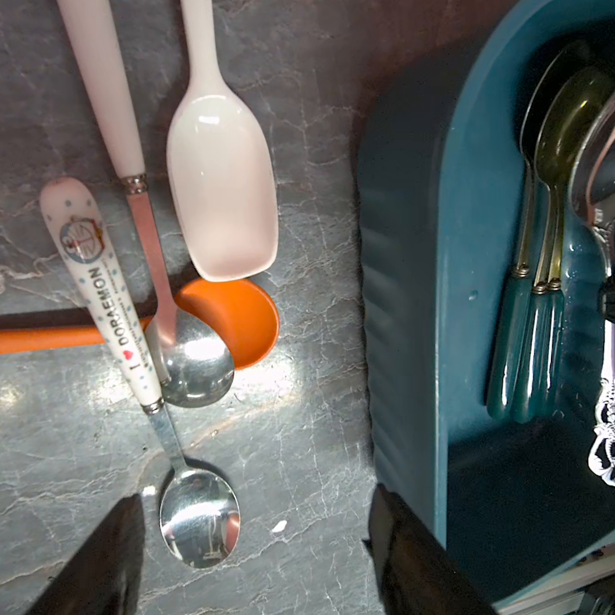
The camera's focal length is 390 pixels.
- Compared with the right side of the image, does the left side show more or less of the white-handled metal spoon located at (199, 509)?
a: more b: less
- a
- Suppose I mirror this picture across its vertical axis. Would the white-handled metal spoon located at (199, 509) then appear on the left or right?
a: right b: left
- a
